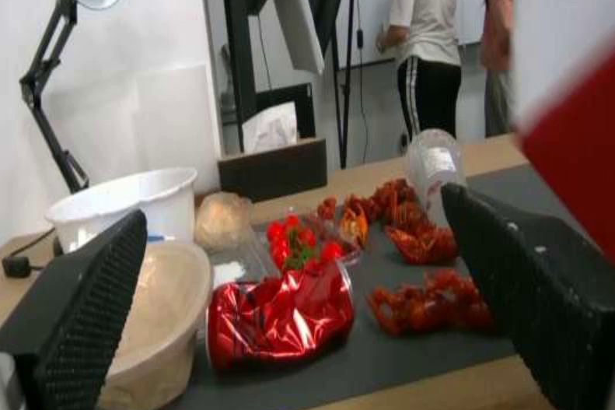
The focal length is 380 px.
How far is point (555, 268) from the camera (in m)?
0.079
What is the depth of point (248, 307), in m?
0.336
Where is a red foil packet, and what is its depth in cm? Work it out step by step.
Position in the image: (279, 320)
Opposite edges: (206, 332), (353, 305)
Span in pixels = √((353 − 206)² + (332 − 305)²) = 149 px
True span ≈ 12.5 cm
Depth = focal length × true span ÷ span in pixels = 380 × 12.5 ÷ 149 = 31.9 cm
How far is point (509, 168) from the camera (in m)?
0.684
